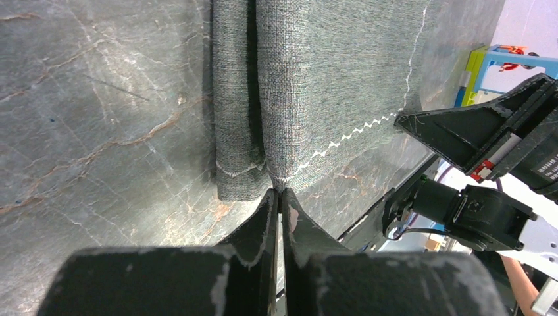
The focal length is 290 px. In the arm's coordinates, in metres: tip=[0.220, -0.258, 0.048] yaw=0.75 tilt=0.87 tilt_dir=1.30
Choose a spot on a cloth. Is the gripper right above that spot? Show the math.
Cloth: at (326, 87)
Where the gripper would land: (248, 176)
Offset right in the picture ≈ 0.078 m
Offset up in the picture ≈ 0.038 m
Picture right, in the arm's axes = (cos(yaw), sin(yaw)) = (cos(0.75), sin(0.75)) = (0.732, 0.682)
Picture up, in the arm's axes = (-sin(yaw), cos(yaw)) = (-0.682, 0.732)
Move = offset right × picture right + offset up × picture up = 0.078 × (0.732, 0.682) + 0.038 × (-0.682, 0.732) = (0.031, 0.081) m
New position = tip + move = (0.220, -0.258) + (0.031, 0.081) = (0.251, -0.177) m
Distance to move = √(0.031² + 0.081²) = 0.087 m
Lined up (within 0.02 m)? 0.087 ≥ 0.02, so no
